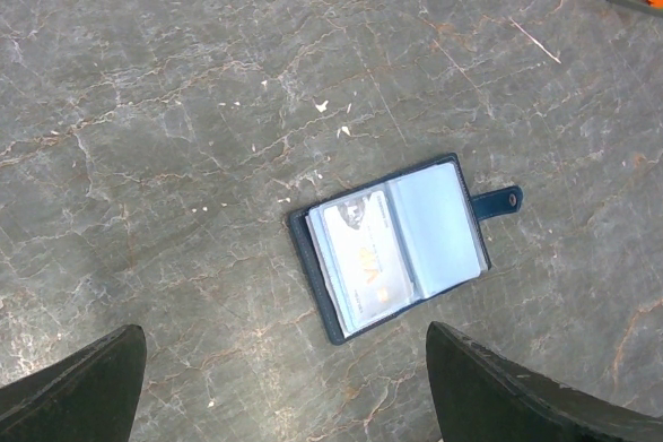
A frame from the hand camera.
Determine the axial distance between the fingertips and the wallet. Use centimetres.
Roughly 17.2 centimetres.
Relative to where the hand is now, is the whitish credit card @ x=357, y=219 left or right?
Right.
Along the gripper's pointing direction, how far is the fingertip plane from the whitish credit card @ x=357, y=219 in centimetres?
Roughly 17.7 centimetres.
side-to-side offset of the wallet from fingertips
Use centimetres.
Right 7.9 centimetres.
